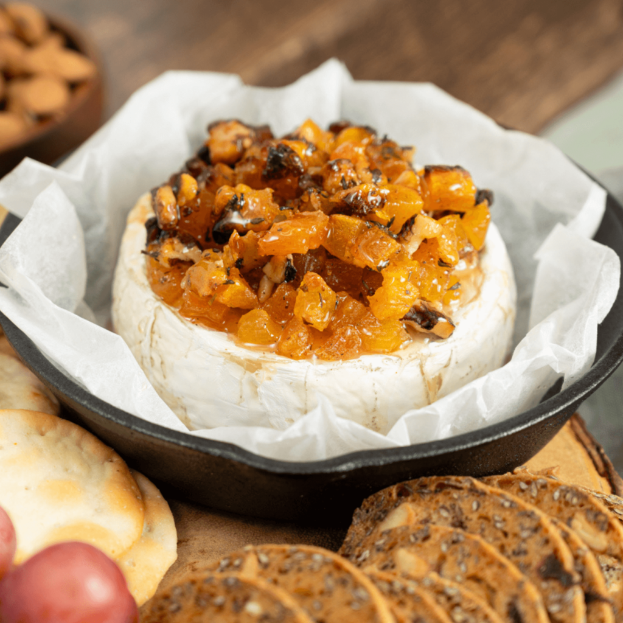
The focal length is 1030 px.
1. Tell me the actual length of the diced dried apricot at x=295, y=234. (in mm)
21mm
2. Estimate the distance from the camera to the diced dried apricot at x=295, y=234. (in mm)
285mm
3. Tell me if the diced dried apricot at x=295, y=234 is wider than 20mm. Write 1 for yes and 0 for no.
0
4. width of the wheel of brie in mm?
114mm
